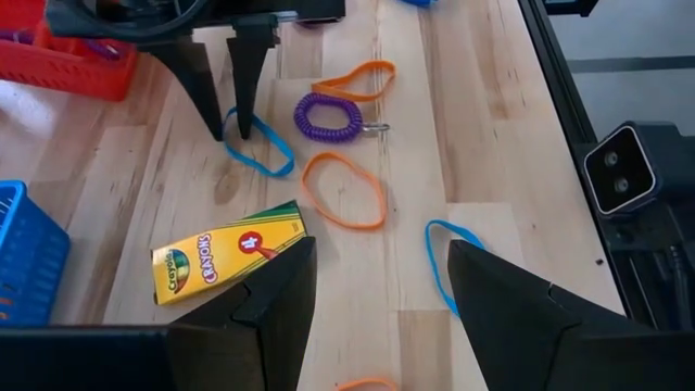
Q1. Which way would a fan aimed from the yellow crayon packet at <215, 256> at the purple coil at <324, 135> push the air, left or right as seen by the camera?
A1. right

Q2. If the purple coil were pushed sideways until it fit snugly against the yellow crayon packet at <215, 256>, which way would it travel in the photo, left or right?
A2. left

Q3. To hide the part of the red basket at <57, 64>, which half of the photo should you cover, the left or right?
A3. left

